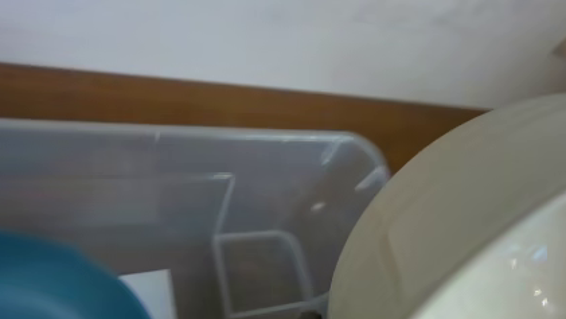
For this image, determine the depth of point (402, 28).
48.3 cm
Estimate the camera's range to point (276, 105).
50.6 cm
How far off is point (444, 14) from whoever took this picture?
47.8 cm
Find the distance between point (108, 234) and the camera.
33.8 cm
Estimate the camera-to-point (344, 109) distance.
54.7 cm
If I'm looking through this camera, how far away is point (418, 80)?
57.0 cm
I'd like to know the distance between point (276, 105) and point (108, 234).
23.9 cm
